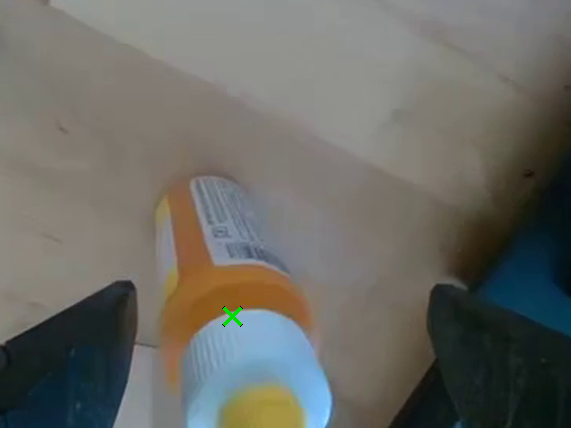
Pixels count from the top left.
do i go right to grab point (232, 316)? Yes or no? no
